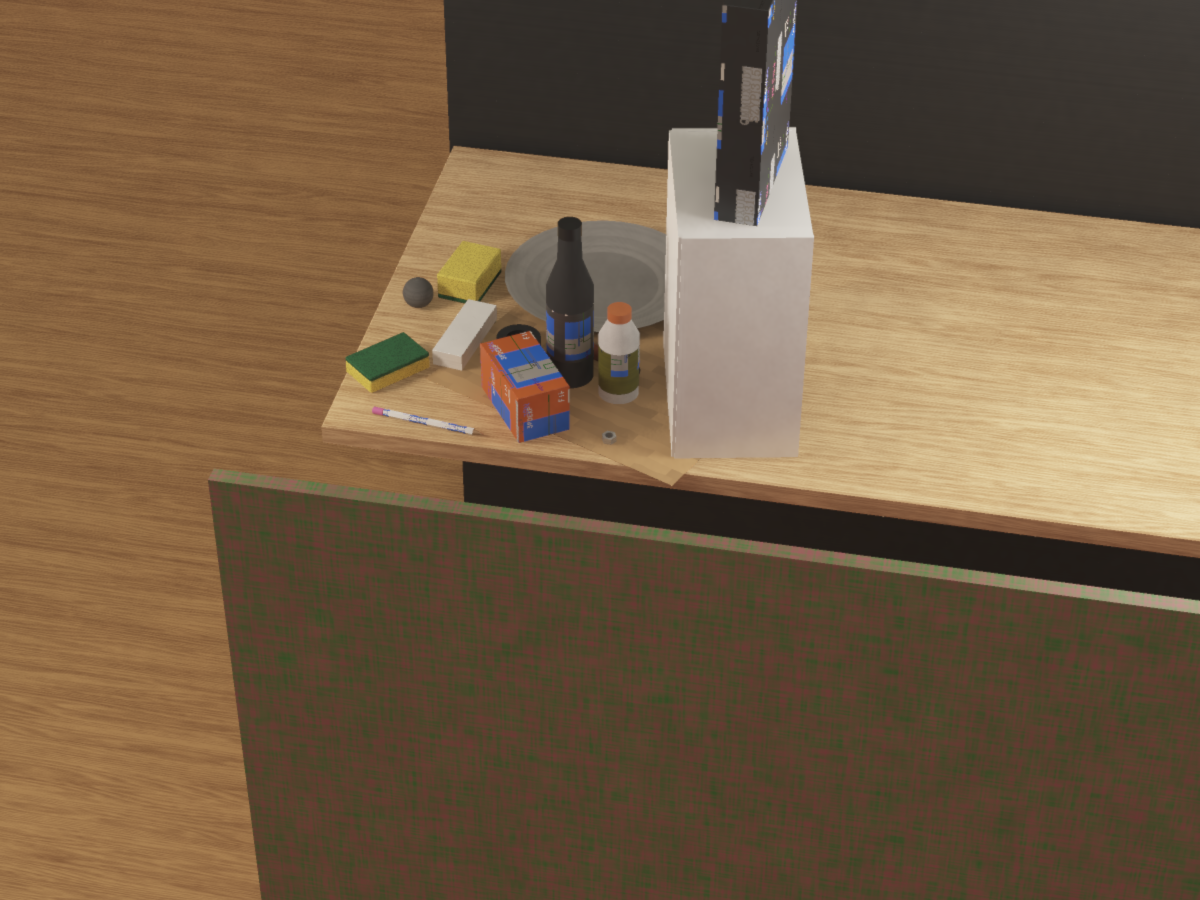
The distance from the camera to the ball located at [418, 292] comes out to 3.15 meters.
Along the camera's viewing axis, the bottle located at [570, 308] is 2.96 meters out.
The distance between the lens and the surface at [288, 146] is 4.89 meters.
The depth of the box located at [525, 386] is 2.93 meters.
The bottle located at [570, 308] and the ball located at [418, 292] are 0.28 meters apart.
